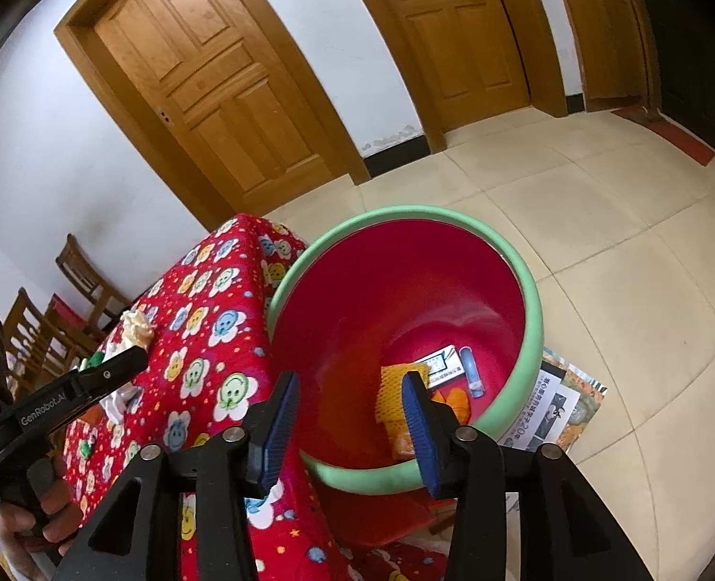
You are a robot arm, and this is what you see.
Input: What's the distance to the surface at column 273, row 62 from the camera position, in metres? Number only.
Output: 1.099
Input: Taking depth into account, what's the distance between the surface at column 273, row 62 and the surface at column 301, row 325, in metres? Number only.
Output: 1.486
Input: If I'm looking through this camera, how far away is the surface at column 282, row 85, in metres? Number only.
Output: 1.207
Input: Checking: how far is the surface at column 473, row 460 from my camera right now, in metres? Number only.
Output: 0.063
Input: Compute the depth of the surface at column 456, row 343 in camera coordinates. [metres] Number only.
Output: 0.408
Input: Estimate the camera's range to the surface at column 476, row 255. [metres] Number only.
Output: 0.242
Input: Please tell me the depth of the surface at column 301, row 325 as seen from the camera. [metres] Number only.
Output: 0.305
